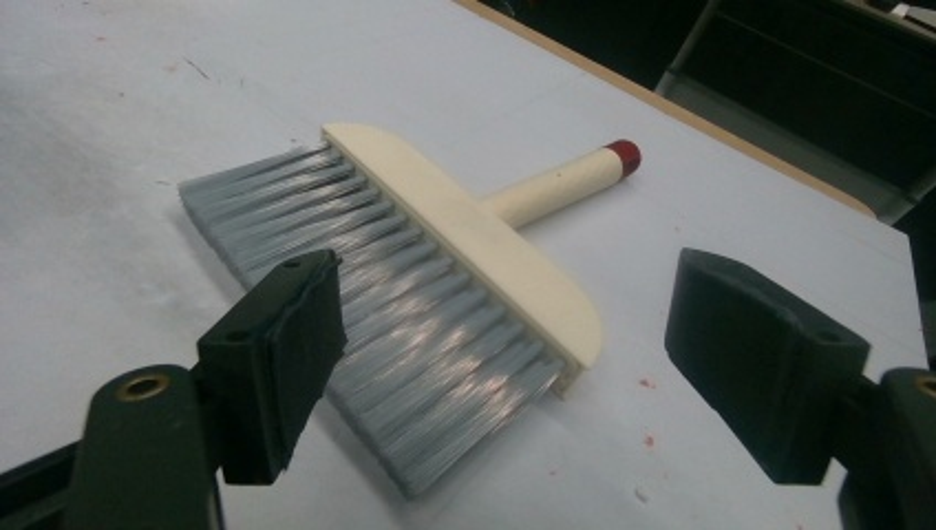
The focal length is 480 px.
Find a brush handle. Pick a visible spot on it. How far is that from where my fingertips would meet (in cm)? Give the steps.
Where the fingertips would meet: pixel (505, 292), depth ≈ 11.2 cm
Brush handle: pixel (564, 184), depth ≈ 24.7 cm
Ahead = object depth - fingertip depth = 24.7 - 11.2 = 13.5 cm
Right of the fingertips ≈ 4.1 cm
Down from the fingertips ≈ -4.8 cm
Distance = √(ahead² + right² + down²) = √(13.5² + 4.1² + (-4.8)²) = 14.9 cm
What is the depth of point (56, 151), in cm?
19.7
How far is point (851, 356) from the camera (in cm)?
6.6
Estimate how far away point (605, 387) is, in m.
0.189
